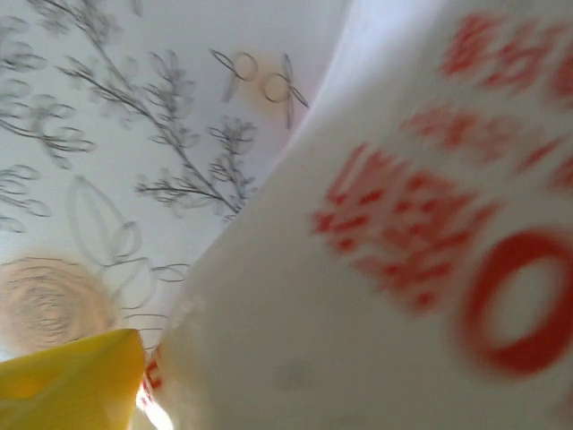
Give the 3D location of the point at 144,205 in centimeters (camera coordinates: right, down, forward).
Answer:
(-4.0, -0.3, 9.5)

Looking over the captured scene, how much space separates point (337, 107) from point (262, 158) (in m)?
0.023

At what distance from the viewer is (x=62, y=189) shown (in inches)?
3.63

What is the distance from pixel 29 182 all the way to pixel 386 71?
9.7cm

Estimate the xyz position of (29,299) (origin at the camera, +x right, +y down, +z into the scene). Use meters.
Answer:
(-0.076, 0.025, 0.101)

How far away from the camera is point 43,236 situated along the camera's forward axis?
96 millimetres

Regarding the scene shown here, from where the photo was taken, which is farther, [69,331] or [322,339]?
[69,331]

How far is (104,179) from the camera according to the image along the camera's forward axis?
3.62 inches

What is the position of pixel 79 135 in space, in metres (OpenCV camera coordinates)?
(-0.054, -0.020, 0.088)

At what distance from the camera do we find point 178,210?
0.314 feet

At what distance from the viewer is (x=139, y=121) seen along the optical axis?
88mm

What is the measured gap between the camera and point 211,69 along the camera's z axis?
85 mm

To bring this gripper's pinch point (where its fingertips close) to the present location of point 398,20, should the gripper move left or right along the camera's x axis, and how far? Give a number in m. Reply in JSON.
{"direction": "right", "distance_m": 0.025}

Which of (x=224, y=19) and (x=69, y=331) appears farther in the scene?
(x=69, y=331)

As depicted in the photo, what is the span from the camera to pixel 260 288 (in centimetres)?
8.6

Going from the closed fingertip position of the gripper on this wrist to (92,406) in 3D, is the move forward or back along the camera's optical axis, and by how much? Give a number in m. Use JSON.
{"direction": "back", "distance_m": 0.022}

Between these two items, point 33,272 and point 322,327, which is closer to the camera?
point 322,327

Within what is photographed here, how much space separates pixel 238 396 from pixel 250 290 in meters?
0.024

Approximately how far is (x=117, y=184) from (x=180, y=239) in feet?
0.073

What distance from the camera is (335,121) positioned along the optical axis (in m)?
0.090

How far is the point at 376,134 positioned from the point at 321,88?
1.8 centimetres

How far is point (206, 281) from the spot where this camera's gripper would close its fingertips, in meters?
0.030

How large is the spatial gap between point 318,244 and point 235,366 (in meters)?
0.035

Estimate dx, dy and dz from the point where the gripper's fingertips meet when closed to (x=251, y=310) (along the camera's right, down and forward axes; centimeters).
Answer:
(-1.1, -1.1, -0.8)

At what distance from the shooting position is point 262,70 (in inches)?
3.39
